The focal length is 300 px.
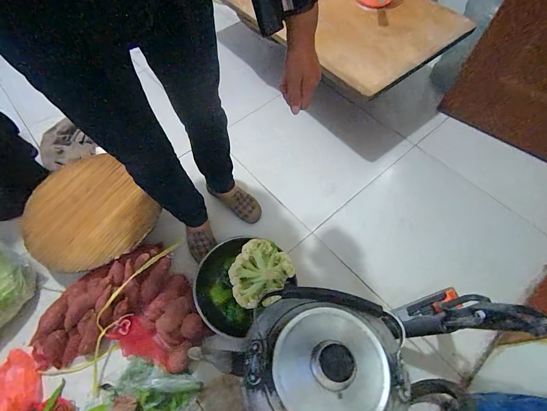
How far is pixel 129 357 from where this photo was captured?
0.83 m

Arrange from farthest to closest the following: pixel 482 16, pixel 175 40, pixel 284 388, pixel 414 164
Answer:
pixel 414 164 → pixel 482 16 → pixel 175 40 → pixel 284 388

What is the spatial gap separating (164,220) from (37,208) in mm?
418

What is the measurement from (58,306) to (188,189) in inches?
19.33

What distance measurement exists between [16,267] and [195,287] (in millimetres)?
533

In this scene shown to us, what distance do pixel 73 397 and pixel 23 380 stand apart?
0.520 feet

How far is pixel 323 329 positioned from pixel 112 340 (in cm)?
71.5

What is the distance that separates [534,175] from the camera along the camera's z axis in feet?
3.98

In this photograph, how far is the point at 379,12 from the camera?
46.89 inches

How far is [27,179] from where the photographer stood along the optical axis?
45.02 inches

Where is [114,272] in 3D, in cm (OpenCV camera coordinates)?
(-45.4, 19.1, 83.9)

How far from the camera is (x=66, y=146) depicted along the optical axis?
1197 mm

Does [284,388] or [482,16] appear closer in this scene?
[284,388]

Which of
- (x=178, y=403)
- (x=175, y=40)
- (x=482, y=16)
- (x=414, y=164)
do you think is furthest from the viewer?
(x=414, y=164)

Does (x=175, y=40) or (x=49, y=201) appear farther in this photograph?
(x=49, y=201)

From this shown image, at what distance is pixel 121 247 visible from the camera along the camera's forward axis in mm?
872

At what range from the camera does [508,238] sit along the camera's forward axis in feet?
3.72

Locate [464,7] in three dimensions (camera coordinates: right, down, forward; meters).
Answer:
(0.728, -0.758, 1.222)

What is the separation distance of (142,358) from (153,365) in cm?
3.8

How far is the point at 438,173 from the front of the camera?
1430 mm

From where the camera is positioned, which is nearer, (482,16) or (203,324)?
(203,324)

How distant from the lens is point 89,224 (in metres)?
0.93

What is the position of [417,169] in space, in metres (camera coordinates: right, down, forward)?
(0.690, -0.172, 1.517)
